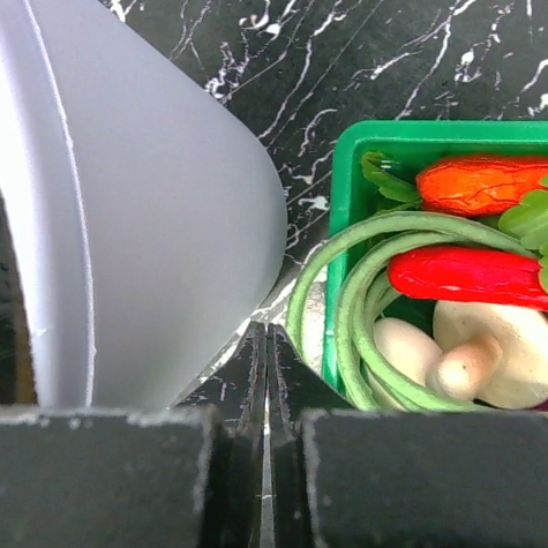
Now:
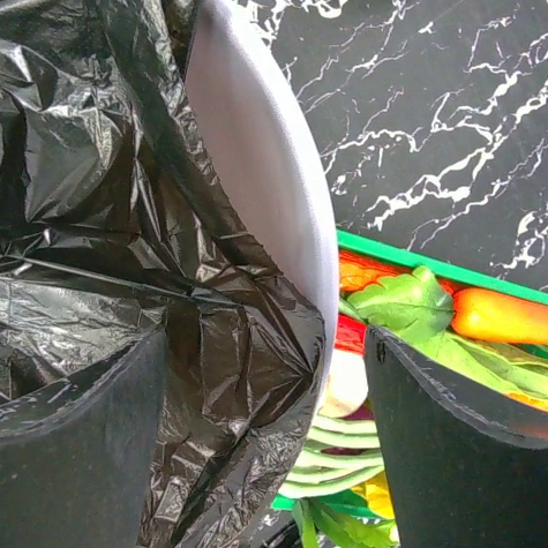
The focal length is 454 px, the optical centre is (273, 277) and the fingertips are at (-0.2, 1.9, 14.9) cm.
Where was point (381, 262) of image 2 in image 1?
[546, 154]
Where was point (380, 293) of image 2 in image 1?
out of view
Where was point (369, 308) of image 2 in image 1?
[541, 231]
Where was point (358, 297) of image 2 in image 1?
[516, 217]
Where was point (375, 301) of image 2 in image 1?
out of view
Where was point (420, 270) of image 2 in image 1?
out of view
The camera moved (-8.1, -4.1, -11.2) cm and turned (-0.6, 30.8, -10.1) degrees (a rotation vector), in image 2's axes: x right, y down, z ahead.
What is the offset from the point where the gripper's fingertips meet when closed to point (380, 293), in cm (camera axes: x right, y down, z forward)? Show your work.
Match in image 1: out of view, so can't triangulate
Estimated depth: about 38.9 cm
Right of the camera = (x - centre x) * depth / focal length = (380 - 273) * 38.9 / 454 = 9.2 cm
Down from the camera = (y - centre y) * depth / focal length = (293 - 277) * 38.9 / 454 = 1.4 cm
Offset = (right, down, depth) - fingertips = (9.2, 1.4, 38.9) - (-0.2, 1.9, 14.9) = (9.4, -0.5, 24.0) cm
Would the fingertips close on that exact spot? no
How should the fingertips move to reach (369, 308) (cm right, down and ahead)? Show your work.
Match in image 1: (541, 231)
Lens distortion: small
Corrected for the turn = (541, 231) rotated by (0.6, -30.8, 10.1) degrees = (276, 254)
Shift in x = 276 - 369 = -93 px
Pixels from centre = 276 - 273 = 3 px
Depth = (focal length * move right - pixels from centre * move ahead) / shift = (454 * (-8.1) - 3 * (-11.2)) / (-93) = (-3677.4 - (-33.6)) / (-93) = -3643.8 / (-93) = 39.2 cm
Right of the camera = (x - centre x) * depth / focal length = (369 - 273) * 39.2 / 454 = 8.3 cm
Down from the camera = (y - centre y) * depth / focal length = (308 - 277) * 39.2 / 454 = 2.7 cm
Offset = (right, down, depth) - fingertips = (8.3, 2.7, 39.2) - (-0.2, 1.9, 14.9) = (8.5, 0.8, 24.3) cm
Would the fingertips close on that exact spot? no
